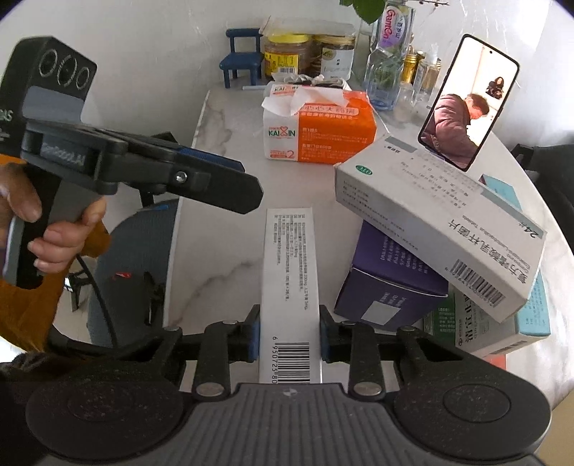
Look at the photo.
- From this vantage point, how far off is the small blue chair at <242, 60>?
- 0.402 meters.
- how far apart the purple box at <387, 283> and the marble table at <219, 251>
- 0.166 meters.
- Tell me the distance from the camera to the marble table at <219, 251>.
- 0.256 meters.
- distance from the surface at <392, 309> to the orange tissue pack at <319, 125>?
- 0.208 meters.
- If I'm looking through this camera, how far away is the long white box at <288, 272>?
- 0.132 meters.
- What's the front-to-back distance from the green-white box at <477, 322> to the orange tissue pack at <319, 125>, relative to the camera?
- 0.114 meters.
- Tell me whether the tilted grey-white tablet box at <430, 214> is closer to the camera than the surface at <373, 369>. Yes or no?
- No.
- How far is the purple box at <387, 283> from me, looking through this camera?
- 0.151 meters.
